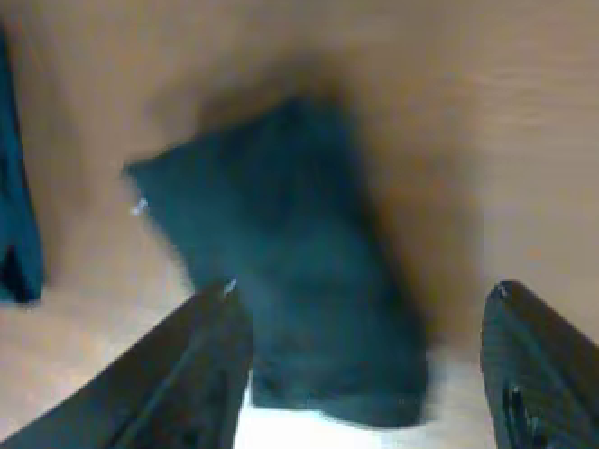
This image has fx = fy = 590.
Operator: The dark cloth near (253, 193), relative to the gripper: left side or right side?
Robot: left
Operator: How far must the jaws travel forward to reach the level of the dark cloth near (253, 193)?
Robot: 18.5 centimeters
